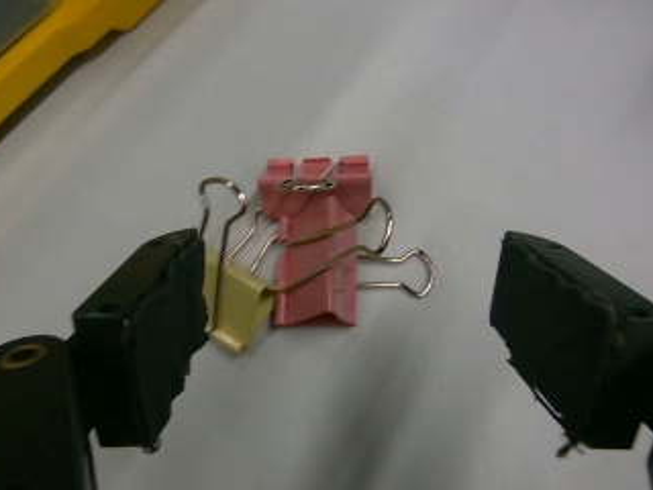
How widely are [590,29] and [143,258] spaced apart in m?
0.23

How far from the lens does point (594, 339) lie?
0.239ft

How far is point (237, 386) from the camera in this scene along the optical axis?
0.15m

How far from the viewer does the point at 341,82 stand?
0.21 metres

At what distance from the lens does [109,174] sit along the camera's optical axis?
191mm

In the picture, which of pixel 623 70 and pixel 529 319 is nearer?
pixel 529 319

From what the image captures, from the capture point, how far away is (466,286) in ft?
0.54

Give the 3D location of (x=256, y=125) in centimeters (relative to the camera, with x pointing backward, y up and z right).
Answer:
(-19.9, 5.4, -3.2)

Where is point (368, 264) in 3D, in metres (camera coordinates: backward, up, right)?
(-0.168, -0.007, 0.016)

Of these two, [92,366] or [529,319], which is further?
[529,319]

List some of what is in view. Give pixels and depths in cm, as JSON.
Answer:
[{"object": "yellow clip", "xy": [235, 307], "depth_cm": 14.7}]

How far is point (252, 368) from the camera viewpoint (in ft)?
0.50

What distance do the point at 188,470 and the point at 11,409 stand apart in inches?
4.03

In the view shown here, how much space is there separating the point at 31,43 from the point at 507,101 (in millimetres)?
216

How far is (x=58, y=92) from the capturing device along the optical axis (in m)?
0.21

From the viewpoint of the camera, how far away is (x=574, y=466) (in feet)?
0.46

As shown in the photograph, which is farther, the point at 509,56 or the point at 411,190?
the point at 509,56

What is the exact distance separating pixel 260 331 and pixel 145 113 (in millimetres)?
121
